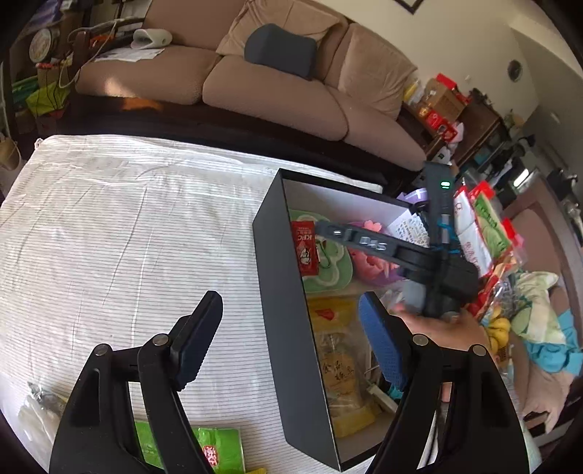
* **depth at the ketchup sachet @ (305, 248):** 0.30 meters
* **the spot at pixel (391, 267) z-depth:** 0.36 meters
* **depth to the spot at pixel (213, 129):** 0.83 meters
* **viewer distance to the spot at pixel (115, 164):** 0.30 meters
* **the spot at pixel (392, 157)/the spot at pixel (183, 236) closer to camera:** the spot at pixel (183, 236)
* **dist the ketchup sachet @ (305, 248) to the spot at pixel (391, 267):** 0.17 meters
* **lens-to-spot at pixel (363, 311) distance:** 0.11 meters
